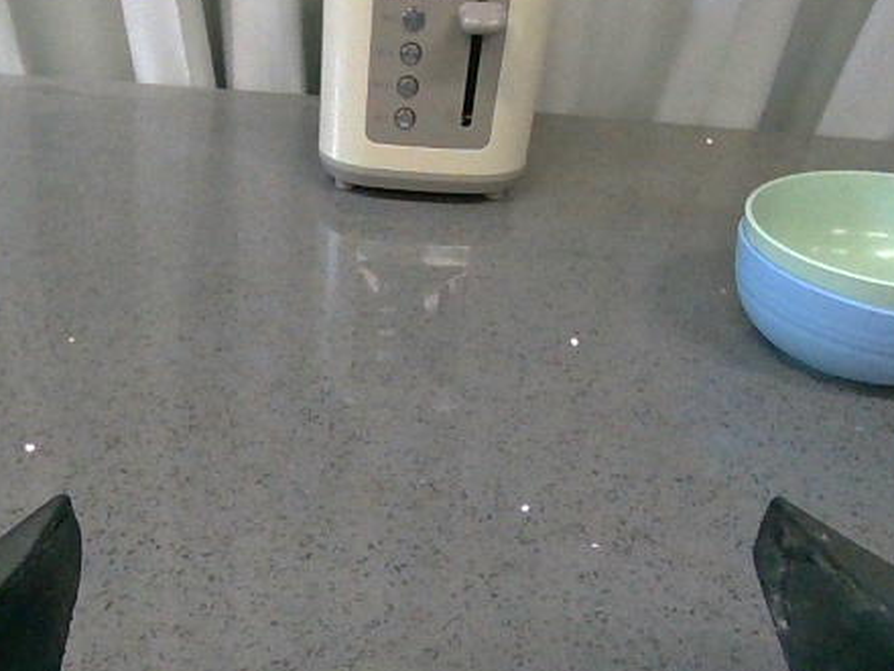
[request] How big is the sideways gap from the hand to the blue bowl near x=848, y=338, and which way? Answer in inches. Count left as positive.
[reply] -8.8
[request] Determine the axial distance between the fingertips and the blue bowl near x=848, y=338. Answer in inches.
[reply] 9.5
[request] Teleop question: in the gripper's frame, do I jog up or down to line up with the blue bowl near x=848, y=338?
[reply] down
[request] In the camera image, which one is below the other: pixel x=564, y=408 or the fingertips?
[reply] the fingertips
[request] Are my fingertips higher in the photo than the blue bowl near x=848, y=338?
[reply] no
